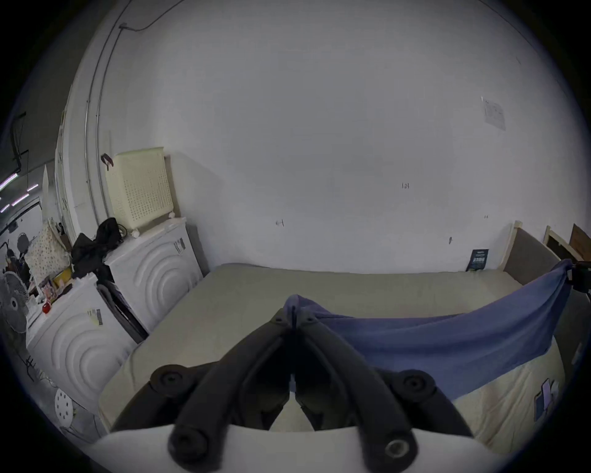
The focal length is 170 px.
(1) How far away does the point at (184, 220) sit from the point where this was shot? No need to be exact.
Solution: 942 mm
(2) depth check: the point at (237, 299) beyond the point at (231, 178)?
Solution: No
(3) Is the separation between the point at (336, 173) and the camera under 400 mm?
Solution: No
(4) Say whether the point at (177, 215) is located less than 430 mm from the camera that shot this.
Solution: No
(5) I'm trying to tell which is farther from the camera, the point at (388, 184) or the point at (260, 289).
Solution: The point at (260, 289)
